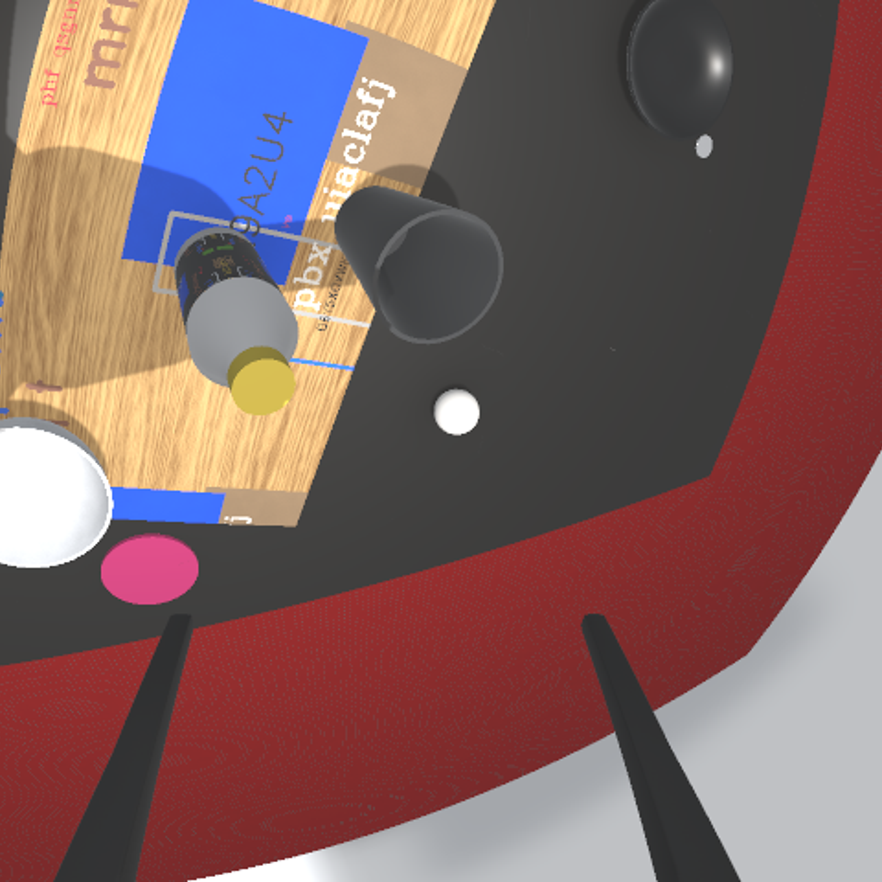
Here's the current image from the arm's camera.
- So if I just push forward from here, do I pass within 4 cm of the bottle?
Options: No | Yes
- No
- need to line up on the cup, how much each way
Options: left: 4 cm, down: 2 cm | left: 4 cm, up: 2 cm | right: 4 cm, down: 2 cm | right: 4 cm, up: 2 cm
- right: 4 cm, up: 2 cm
- How far should the hand move laterally to line up with the coaster located at (149, 568)?
Options: right: 20 cm | left: 20 cm
- left: 20 cm
- fingers to the ball how far
Options: 10 cm | 70 cm | 36 cm | 19 cm
- 36 cm
- Move the jaws to point at pixel (454, 226): how far each way?
Options: left: 5 cm, up: 6 cm | right: 5 cm, up: 6 cm | right: 5 cm, down: 6 cm | left: 5 cm, down: 6 cm
- right: 5 cm, up: 6 cm
- Measure how far the bowl located at (26, 493) is from the gripper's fingertips.
Options: 69 cm | 40 cm
- 40 cm
